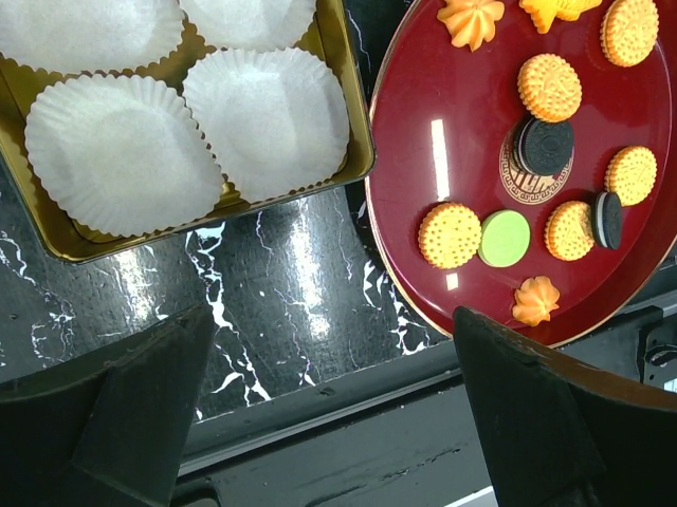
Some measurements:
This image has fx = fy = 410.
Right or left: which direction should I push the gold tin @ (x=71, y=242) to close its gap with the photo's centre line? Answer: right
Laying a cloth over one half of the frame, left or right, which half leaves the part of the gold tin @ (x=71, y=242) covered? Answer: left
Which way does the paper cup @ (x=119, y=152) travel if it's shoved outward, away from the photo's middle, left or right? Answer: left
